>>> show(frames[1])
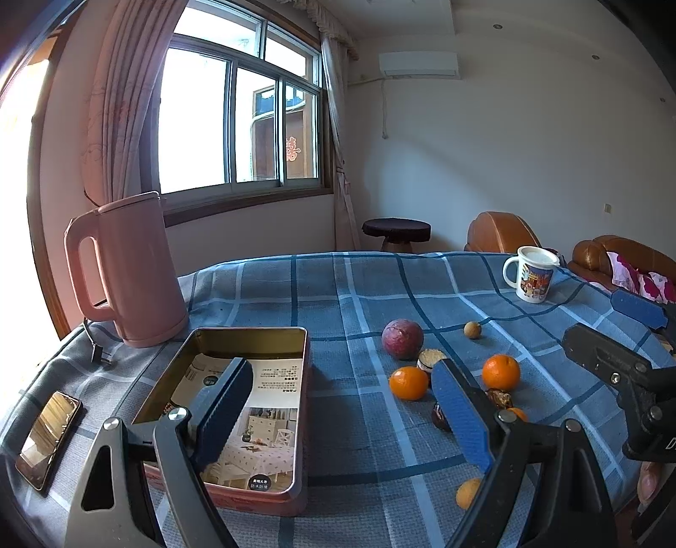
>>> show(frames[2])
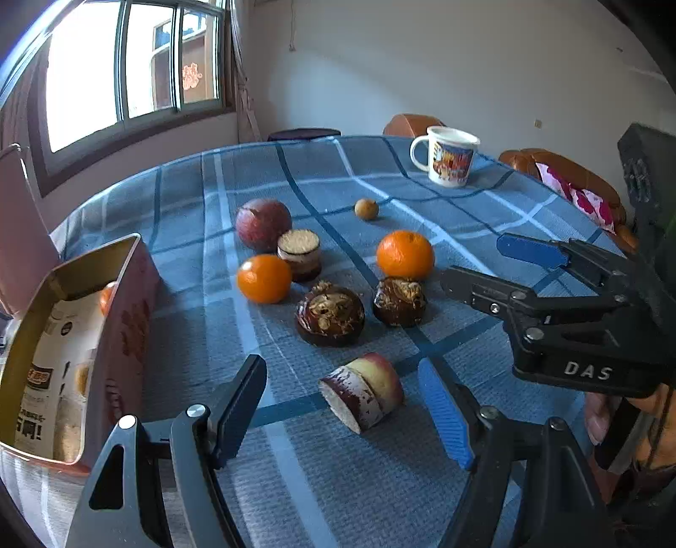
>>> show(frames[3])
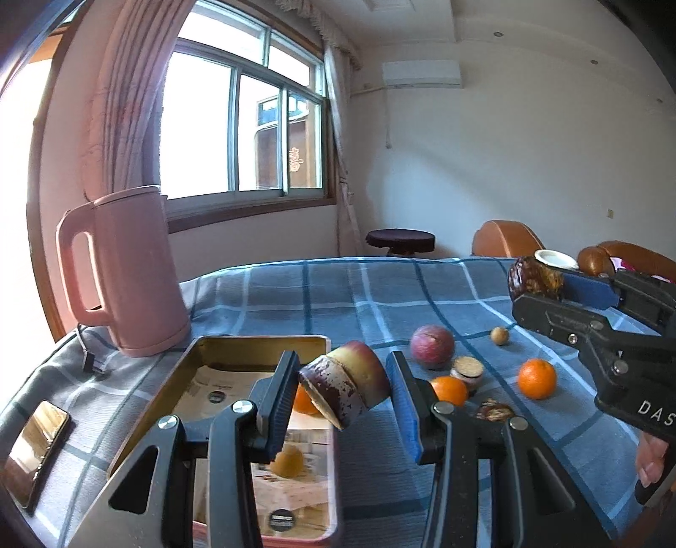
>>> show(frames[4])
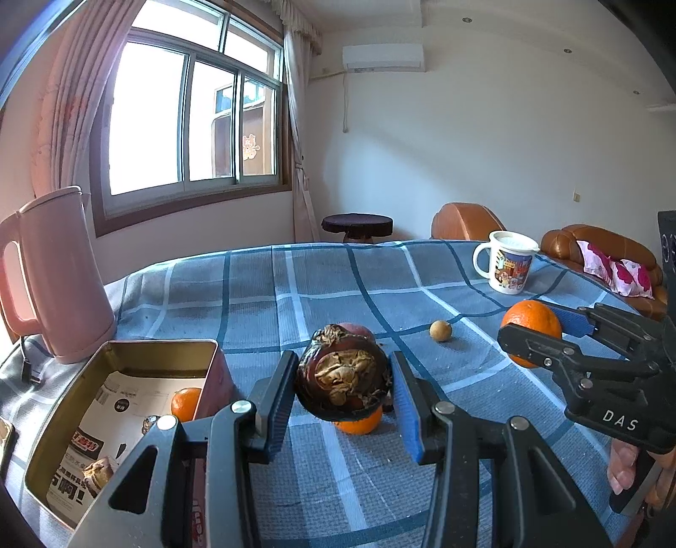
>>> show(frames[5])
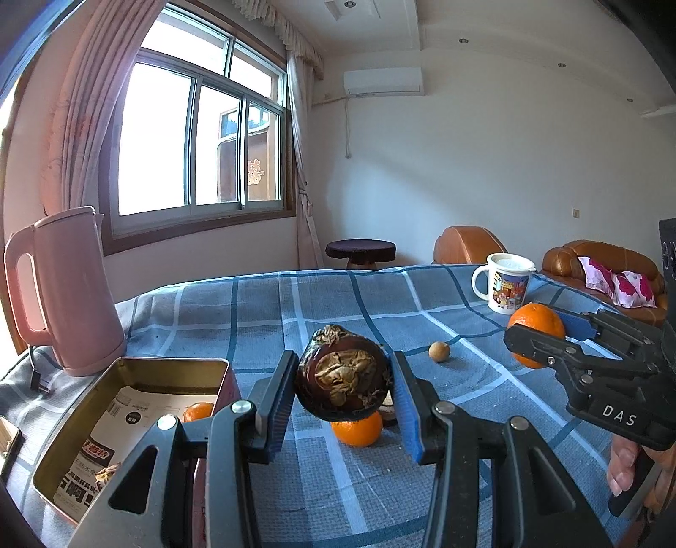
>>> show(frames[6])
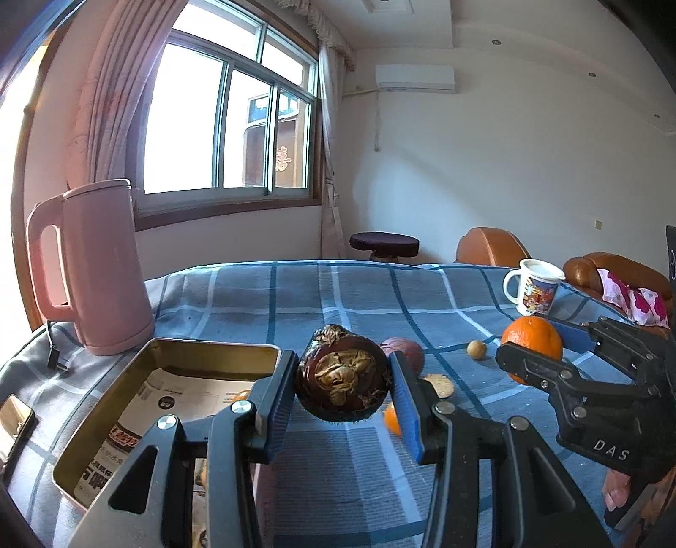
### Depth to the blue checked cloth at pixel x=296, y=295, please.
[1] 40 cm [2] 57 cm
1

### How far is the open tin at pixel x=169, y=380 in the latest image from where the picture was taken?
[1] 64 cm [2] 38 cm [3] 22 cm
3

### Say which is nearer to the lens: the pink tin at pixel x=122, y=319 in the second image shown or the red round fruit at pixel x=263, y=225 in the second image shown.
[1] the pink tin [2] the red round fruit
1

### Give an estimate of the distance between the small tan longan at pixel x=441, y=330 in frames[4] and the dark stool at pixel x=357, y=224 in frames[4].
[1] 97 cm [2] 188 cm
2

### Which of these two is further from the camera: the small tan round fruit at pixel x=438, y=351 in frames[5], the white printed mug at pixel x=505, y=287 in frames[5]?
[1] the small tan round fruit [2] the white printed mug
2

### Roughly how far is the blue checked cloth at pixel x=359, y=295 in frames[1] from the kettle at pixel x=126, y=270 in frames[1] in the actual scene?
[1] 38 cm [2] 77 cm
1

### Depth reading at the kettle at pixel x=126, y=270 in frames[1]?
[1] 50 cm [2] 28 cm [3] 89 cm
2

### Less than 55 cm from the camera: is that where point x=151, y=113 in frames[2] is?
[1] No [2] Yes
1

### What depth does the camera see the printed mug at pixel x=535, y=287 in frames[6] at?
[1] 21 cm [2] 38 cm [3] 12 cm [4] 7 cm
2

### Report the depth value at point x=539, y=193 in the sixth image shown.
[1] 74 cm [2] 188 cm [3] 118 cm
2

